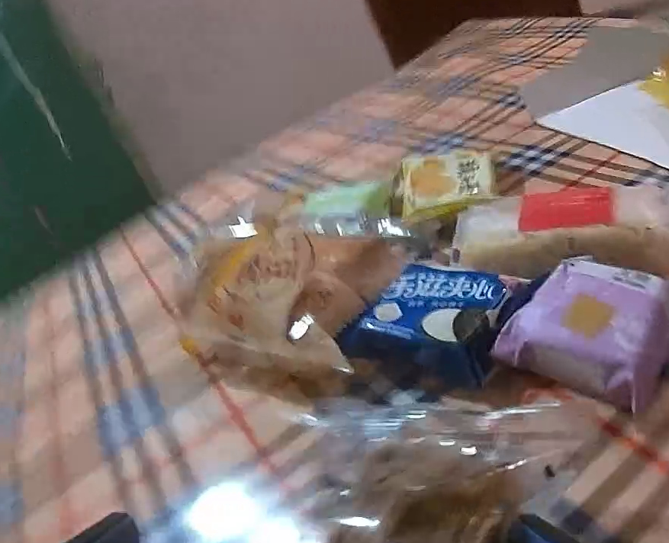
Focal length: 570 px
the spot at column 600, row 155 distance to camera (inches): 13.3
Euclidean the spot at column 94, row 148–the spot at column 600, row 155 (inches): 25.2
more distant of the spot at column 325, row 276 / the spot at column 637, row 409: spot at column 325, row 276
measured depth of the spot at column 94, row 148 (inches): 28.7
farther object (the spot at column 295, row 24 | the spot at column 664, row 161): spot at column 295, row 24
depth reading for the spot at column 599, row 428 (inches): 6.9
